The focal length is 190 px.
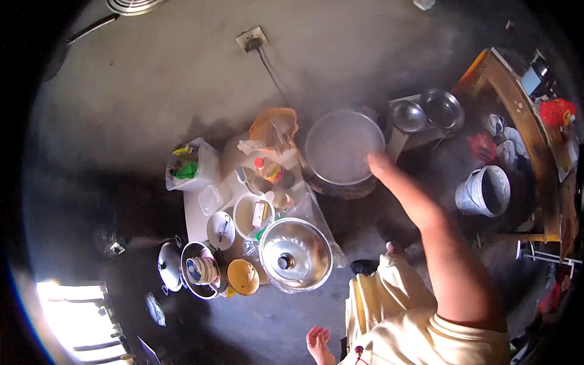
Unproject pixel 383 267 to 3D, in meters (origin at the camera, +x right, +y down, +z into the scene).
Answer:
(0.323, 0.339, 0.684)

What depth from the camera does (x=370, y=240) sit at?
115.3 cm

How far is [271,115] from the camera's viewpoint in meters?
0.830

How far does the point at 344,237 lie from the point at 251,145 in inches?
34.67

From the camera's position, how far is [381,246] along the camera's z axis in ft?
3.594

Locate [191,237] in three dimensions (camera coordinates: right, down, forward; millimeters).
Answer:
(-713, 313, 966)

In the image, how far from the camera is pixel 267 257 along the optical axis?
68.4 centimetres

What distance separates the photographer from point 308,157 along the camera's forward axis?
0.825 metres

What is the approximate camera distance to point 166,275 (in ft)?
3.094

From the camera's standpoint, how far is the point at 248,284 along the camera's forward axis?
2.591ft

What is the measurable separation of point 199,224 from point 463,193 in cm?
168.3

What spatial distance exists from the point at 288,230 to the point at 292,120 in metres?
0.466

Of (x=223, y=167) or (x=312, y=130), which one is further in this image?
(x=223, y=167)

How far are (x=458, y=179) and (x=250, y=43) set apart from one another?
1571 millimetres

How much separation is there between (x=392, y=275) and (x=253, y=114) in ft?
3.117

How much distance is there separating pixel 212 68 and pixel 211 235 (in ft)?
2.732

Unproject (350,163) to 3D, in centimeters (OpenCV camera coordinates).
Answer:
(19.0, -10.1, 79.6)

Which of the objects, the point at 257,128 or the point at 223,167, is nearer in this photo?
the point at 257,128

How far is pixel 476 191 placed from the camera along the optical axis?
74.9cm

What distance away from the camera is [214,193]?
2.952 ft
